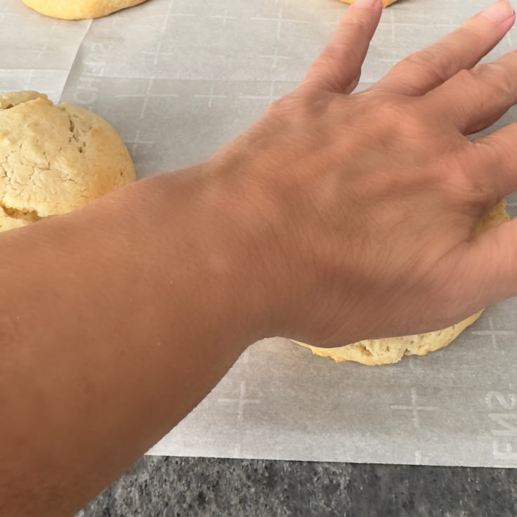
| the round scone located at (409, 341) estimated length (cm) | 9.3 |
| distance from camera to the round scone located at (409, 341) (cm) | 38.1 |
